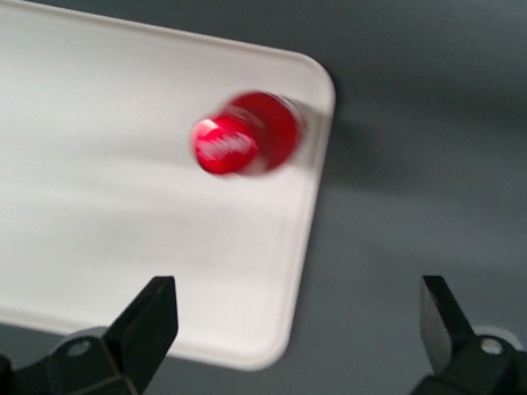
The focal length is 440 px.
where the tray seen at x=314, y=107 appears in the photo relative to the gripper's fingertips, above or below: above
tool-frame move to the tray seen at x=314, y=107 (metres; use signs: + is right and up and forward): (+0.003, +0.050, +0.216)
